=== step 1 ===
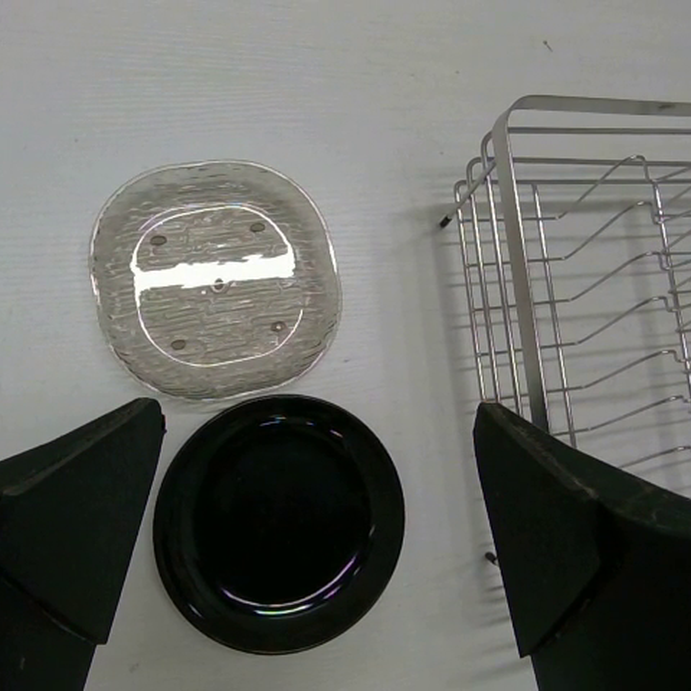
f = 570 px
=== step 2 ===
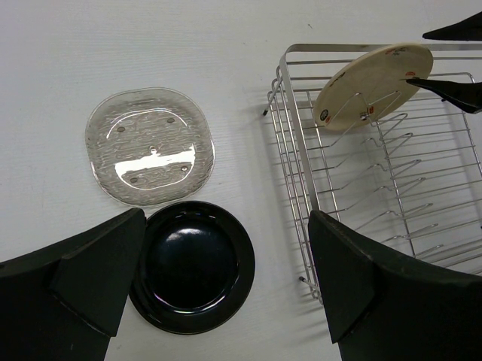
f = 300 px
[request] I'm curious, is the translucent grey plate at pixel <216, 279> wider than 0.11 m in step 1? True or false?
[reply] true
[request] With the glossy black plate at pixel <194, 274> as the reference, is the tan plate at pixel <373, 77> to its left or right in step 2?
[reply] right
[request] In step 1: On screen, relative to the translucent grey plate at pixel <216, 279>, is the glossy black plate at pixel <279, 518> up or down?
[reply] down
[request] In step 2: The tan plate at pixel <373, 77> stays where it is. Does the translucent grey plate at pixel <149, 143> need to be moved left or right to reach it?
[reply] right
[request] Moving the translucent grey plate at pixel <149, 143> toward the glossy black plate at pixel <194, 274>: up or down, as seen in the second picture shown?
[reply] down
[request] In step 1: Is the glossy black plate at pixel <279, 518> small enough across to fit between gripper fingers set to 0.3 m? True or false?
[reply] true
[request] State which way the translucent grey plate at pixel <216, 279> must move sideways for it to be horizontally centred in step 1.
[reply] right
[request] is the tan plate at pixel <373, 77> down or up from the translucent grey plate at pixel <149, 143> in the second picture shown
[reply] up
